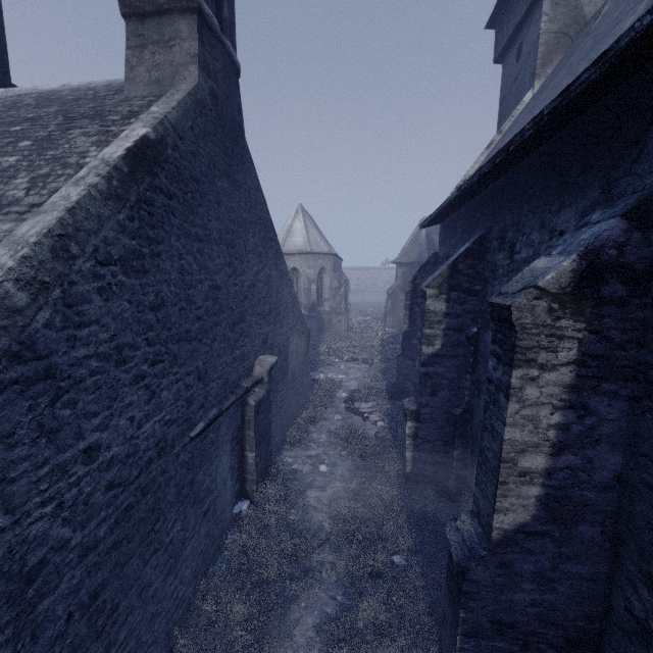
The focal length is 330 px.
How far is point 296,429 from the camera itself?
36.7ft

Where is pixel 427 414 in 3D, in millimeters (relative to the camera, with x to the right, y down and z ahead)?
(2368, 2079, 7691)

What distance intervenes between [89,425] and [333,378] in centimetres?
1371

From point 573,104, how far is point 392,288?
3090cm

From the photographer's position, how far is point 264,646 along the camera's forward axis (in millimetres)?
4395

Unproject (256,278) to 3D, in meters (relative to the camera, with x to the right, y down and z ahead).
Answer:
(-1.70, -1.18, 7.95)

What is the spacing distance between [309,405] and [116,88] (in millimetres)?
11160

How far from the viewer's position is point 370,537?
6520 mm

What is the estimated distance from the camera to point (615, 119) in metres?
3.36

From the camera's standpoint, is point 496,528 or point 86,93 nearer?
point 496,528

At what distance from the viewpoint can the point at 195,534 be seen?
203 inches

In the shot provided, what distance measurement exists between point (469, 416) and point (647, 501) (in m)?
4.70

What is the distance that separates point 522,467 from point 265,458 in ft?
20.1

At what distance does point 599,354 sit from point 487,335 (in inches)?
149

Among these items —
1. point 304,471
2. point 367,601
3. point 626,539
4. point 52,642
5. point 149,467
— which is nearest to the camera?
point 52,642

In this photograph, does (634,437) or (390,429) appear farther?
(390,429)

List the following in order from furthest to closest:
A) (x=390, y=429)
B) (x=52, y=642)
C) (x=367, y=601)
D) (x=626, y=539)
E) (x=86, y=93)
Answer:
1. (x=390, y=429)
2. (x=86, y=93)
3. (x=367, y=601)
4. (x=626, y=539)
5. (x=52, y=642)

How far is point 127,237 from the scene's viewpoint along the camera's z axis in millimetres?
3500

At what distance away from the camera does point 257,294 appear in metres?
8.03

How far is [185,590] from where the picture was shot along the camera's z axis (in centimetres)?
485

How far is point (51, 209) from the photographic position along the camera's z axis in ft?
9.40

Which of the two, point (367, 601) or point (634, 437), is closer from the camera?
point (634, 437)

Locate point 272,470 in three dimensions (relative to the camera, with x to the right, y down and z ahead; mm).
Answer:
(-1410, 3800, 8594)
